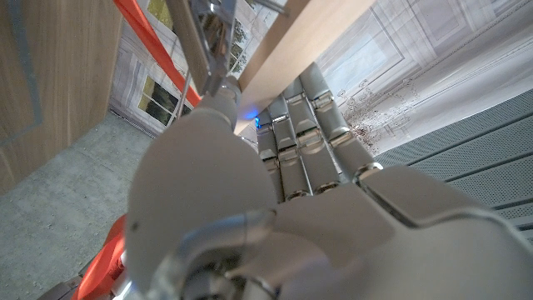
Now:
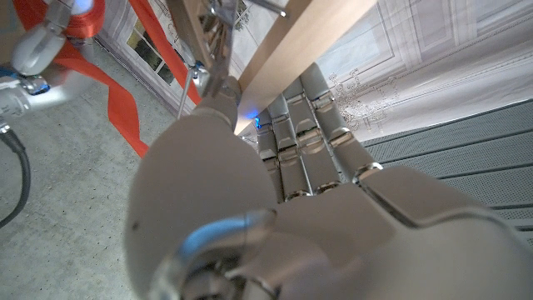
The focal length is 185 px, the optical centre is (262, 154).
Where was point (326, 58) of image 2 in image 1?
[331, 76]
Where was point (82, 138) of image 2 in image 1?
[106, 206]
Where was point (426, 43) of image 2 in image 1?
[438, 37]
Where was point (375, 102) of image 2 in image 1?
[394, 108]
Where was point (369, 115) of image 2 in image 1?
[389, 122]
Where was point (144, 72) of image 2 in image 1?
[156, 128]
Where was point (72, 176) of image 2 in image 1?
[100, 246]
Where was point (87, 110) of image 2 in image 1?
[108, 177]
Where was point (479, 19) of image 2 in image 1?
[492, 0]
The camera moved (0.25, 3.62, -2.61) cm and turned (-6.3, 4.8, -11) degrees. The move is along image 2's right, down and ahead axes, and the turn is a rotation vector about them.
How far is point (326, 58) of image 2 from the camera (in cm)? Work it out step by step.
Match in image 1: (331, 76)
Lens distortion: small, but non-square pixels can throw off triangulation
Depth ≈ 53.0 cm
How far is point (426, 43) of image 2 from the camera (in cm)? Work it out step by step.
Match in image 1: (438, 37)
Lens distortion: small, but non-square pixels can throw off triangulation
Depth ≈ 44.4 cm
